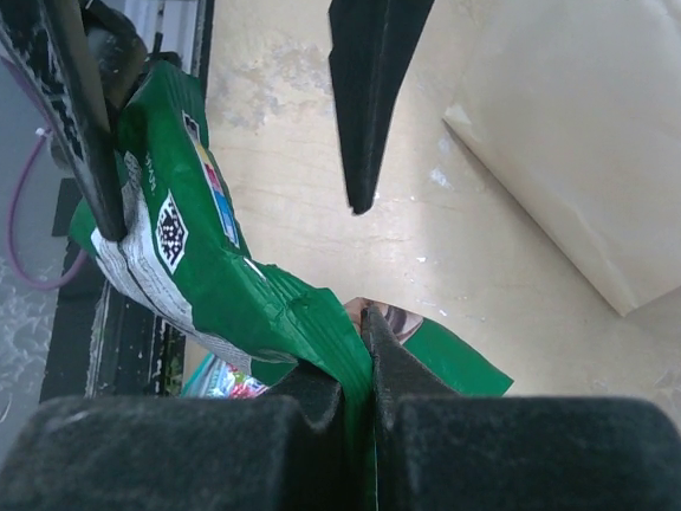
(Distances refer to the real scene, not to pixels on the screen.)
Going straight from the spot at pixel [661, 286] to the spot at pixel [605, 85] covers 162 mm.
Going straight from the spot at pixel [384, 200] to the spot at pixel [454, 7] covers 253 mm.
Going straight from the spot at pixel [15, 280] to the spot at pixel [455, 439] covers 555 mm.
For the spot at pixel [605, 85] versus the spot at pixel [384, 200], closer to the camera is the spot at pixel [605, 85].
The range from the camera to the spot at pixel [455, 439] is 32 mm.
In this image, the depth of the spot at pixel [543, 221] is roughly 415 mm.
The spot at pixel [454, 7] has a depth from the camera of 527 mm.
